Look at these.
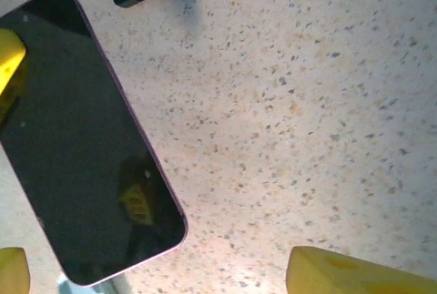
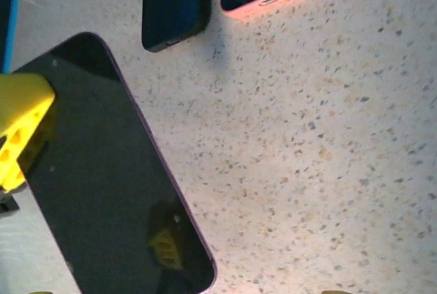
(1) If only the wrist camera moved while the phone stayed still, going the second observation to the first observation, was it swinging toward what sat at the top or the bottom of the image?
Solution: the bottom
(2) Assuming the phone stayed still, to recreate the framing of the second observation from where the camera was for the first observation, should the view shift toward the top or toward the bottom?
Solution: toward the top
